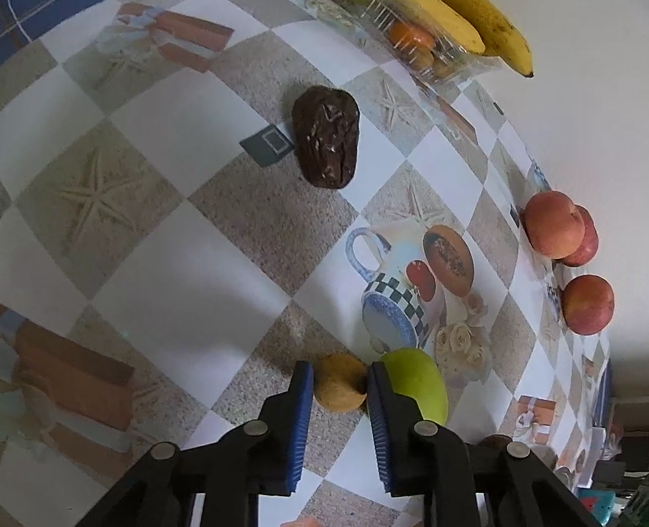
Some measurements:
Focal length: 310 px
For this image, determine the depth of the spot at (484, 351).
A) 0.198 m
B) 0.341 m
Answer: A)
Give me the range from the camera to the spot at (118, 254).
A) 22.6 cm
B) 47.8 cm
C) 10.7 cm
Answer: C)
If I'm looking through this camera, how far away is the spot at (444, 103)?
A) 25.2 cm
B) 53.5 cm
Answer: A)
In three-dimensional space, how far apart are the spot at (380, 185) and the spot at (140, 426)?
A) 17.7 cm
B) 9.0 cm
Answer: A)
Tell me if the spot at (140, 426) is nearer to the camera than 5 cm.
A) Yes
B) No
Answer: B)
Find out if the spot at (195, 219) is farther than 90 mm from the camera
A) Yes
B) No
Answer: A)
